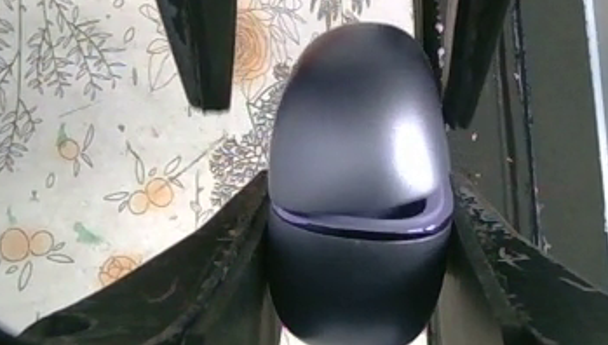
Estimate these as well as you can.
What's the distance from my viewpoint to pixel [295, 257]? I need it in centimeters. around 10.7 cm
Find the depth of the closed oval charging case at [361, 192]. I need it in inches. around 4.1 in
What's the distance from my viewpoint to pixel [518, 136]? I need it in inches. around 16.9 in
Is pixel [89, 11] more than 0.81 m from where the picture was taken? no
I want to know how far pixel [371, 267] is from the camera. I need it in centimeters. around 10.4 cm
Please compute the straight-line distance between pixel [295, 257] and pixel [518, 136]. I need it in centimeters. around 34.9 cm
